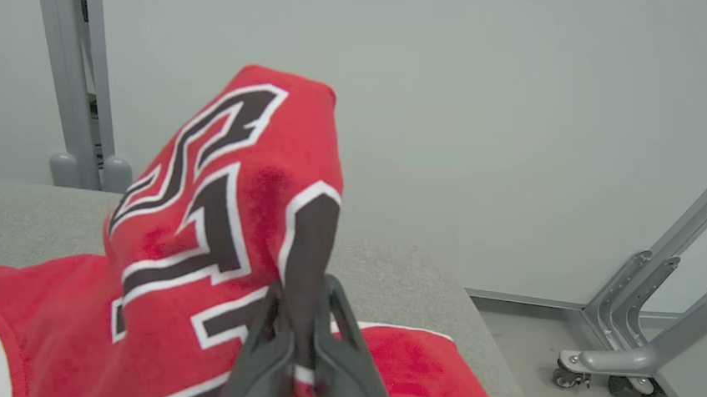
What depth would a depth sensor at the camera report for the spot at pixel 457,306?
0.360 m
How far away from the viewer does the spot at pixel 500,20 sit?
0.506 m
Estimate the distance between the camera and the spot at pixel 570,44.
0.523 m
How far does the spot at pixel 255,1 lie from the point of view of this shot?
0.448 m
